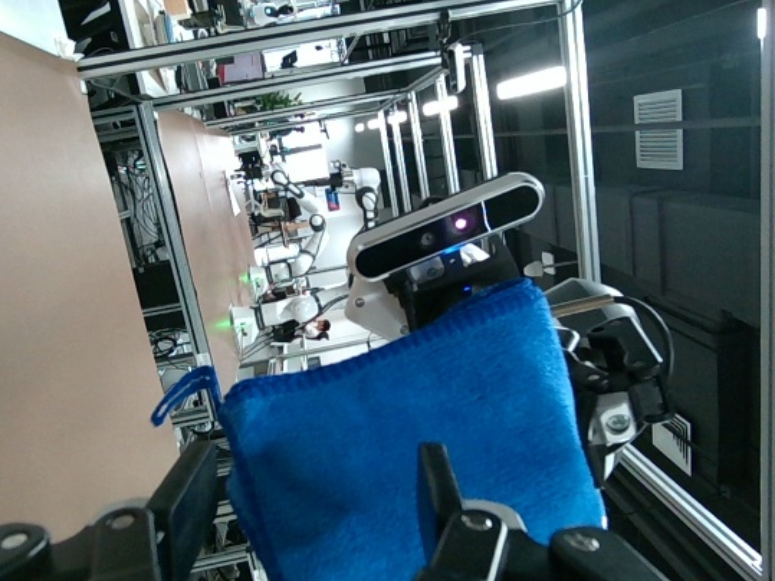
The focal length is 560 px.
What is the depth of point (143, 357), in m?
1.33
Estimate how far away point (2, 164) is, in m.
0.85
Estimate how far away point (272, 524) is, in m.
0.17
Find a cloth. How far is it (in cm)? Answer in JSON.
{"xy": [325, 439], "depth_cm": 17.0}
